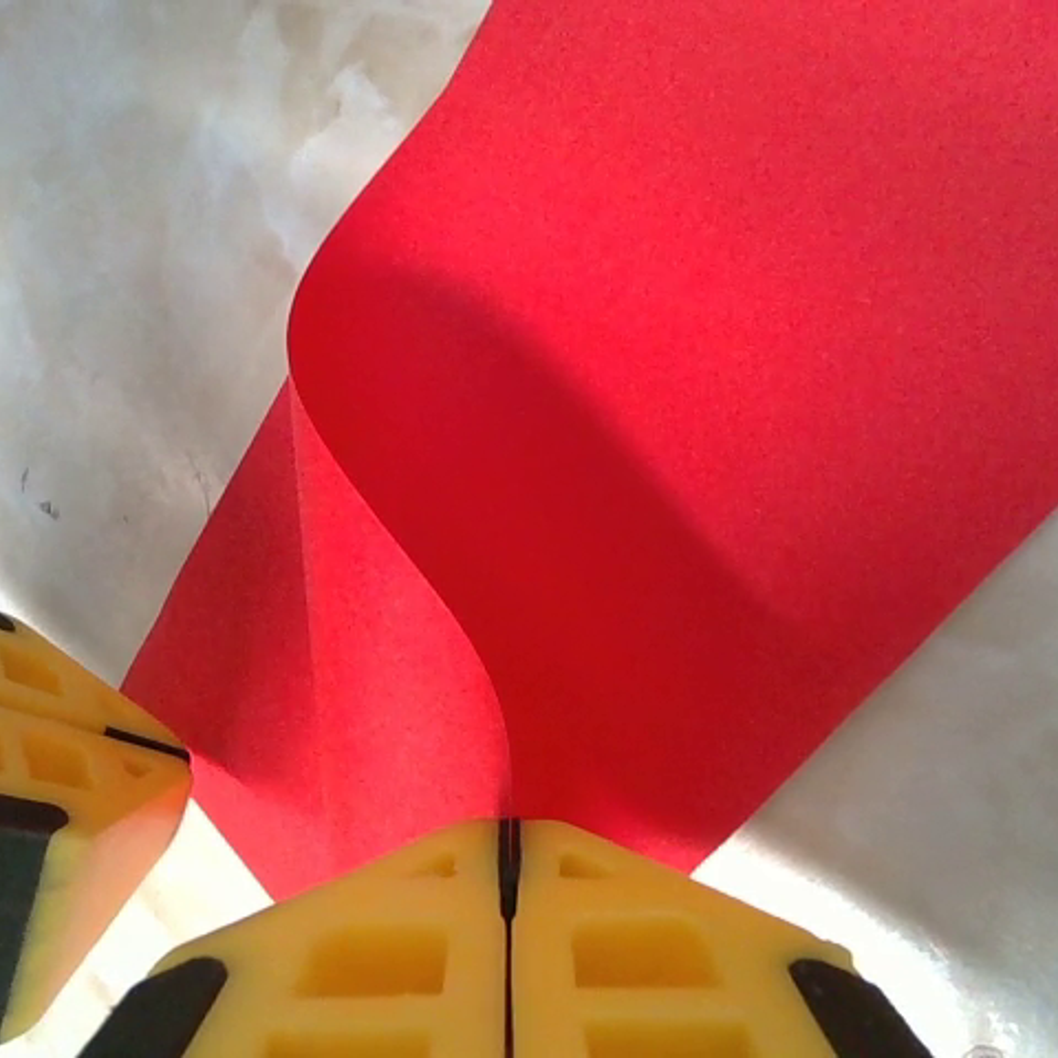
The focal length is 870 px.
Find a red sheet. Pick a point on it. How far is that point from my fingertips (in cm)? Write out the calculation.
Where the fingertips would meet: pixel (513, 866), depth ≈ 9.3 cm
Red sheet: pixel (735, 318), depth ≈ 10.6 cm
Forward = object depth - fingertip depth = 10.6 - 9.3 = 1.3 cm
Right of the fingertips ≈ 2.7 cm
Down from the fingertips ≈ -6.2 cm
Distance = sqrt(forward^2 + right^2 + down^2) = sqrt(1.3^2 + 2.7^2 + (-6.2)^2) = 6.9 cm
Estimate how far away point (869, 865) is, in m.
0.104
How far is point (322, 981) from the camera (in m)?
0.070
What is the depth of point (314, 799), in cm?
14.5
